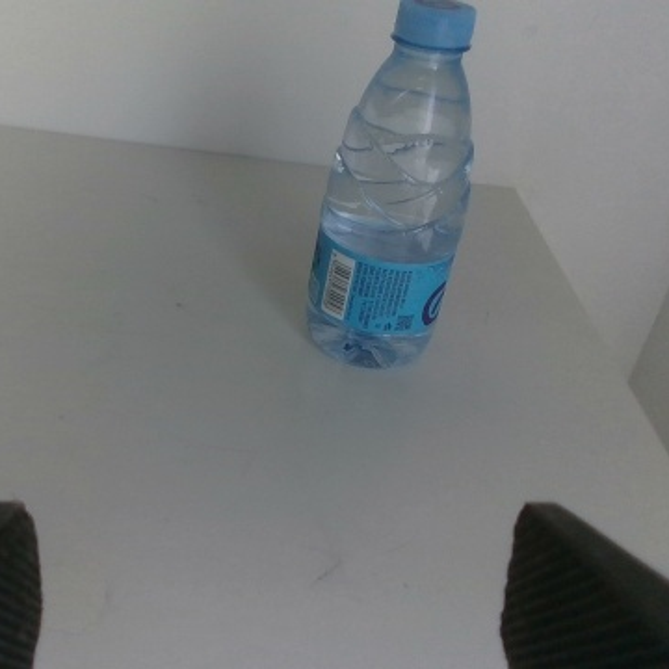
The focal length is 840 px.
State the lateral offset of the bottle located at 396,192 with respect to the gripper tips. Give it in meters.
Should be 0.063 m right.
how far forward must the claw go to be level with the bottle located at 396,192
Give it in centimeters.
Roughly 26.5 cm ahead of the tips.
